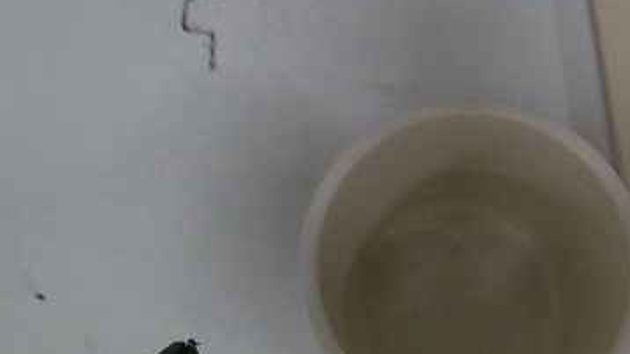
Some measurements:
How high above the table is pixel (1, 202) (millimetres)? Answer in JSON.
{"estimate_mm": 0}
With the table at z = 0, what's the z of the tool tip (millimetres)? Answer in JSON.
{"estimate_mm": 171}
